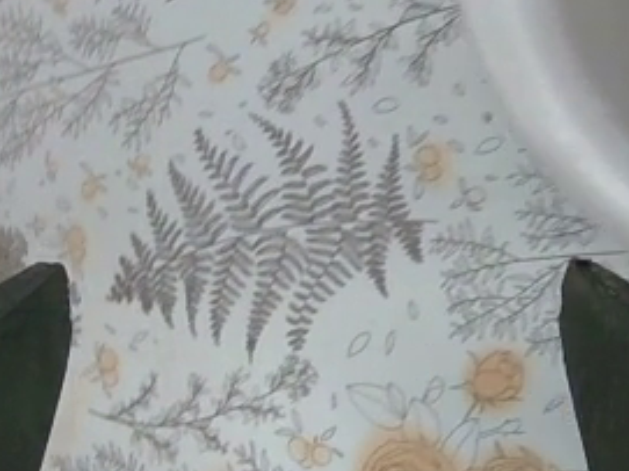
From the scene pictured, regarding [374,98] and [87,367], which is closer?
[374,98]

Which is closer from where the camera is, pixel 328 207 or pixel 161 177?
pixel 328 207

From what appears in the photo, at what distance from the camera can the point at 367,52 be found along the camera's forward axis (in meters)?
0.354

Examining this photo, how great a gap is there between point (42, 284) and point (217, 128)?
0.260m

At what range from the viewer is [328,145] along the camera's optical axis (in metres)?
0.362

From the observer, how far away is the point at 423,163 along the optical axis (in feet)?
1.116

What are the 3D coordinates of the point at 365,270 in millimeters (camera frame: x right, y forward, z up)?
(20, 352, -13)

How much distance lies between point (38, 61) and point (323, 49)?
0.165 metres

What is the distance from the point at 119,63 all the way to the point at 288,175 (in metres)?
0.110

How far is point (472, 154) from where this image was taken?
33.0 centimetres

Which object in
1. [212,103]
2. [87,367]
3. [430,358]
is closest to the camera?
[430,358]

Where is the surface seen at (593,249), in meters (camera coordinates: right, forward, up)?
(0.094, 0.307, -0.004)

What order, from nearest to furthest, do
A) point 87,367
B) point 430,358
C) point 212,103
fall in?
point 430,358 → point 212,103 → point 87,367

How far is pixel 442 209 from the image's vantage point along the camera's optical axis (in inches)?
13.22

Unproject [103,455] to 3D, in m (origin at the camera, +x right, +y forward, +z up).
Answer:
(-0.094, 0.416, -0.098)

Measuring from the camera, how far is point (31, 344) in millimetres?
131

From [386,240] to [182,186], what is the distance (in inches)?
4.02

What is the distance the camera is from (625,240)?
159 millimetres

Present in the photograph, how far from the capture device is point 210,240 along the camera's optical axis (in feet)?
1.281

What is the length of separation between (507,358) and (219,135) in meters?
0.154

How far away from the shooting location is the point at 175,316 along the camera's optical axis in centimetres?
39.8

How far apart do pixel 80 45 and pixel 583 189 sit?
32.8cm
